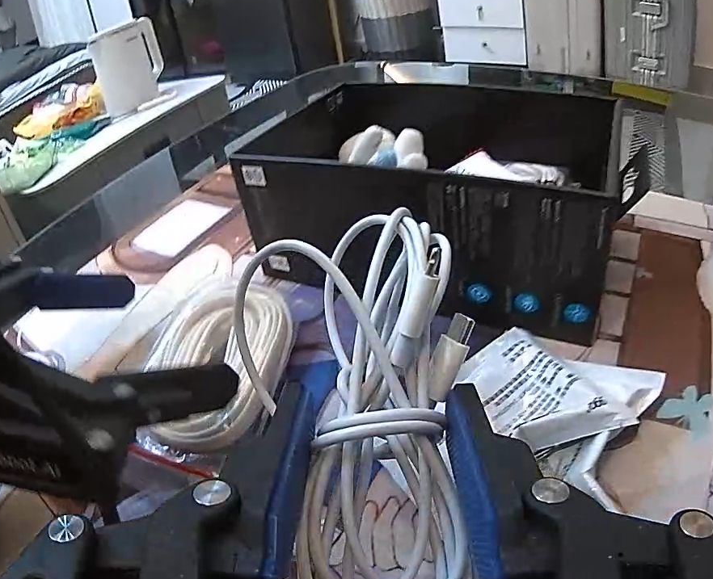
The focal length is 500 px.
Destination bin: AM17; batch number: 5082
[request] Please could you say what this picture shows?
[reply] The picture shows a gripper with a bundled white cable between its jaws, above a cluttered table with an open black box on it.
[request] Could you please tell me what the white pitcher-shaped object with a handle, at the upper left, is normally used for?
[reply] An object like that is normally used for holding and pouring liquids such as water.
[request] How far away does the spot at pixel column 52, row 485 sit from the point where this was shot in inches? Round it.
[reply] 4 inches
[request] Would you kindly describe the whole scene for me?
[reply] A gripper with blue-lined jaws is in the foreground of an indoor room, with a bundled white cable between its jaws. Behind it, a cluttered table holds an open black box with a few items inside, a coil of white cord and some white packets. Further back there are a side surface with a white pitcher-like container and colourful items, white drawers and other furniture.
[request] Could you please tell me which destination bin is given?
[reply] Bin AM17.
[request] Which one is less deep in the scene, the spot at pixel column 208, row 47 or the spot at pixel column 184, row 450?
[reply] the spot at pixel column 184, row 450
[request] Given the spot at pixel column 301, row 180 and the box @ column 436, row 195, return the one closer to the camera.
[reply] the box @ column 436, row 195
